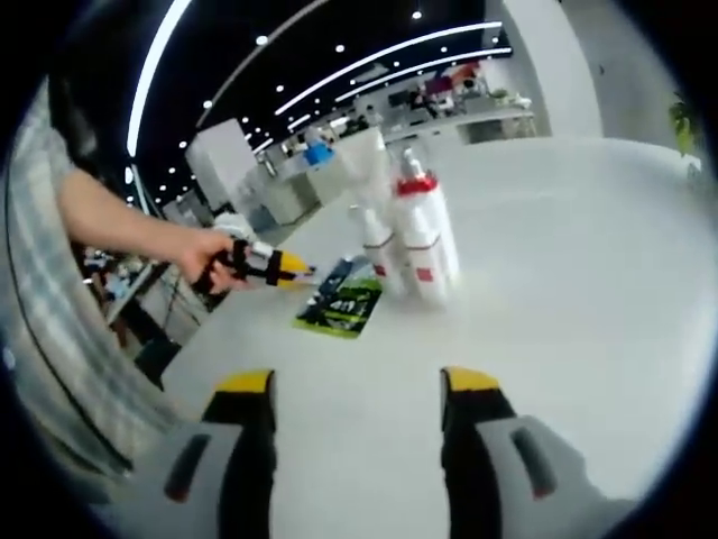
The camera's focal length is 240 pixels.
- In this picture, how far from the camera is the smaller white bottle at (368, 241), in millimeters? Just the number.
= 231
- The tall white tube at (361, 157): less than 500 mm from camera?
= yes
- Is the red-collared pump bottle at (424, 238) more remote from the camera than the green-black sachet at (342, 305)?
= no
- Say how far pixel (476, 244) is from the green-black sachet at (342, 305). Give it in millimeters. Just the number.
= 209
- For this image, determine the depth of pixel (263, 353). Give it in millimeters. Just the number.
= 296
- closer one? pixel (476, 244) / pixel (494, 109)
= pixel (476, 244)
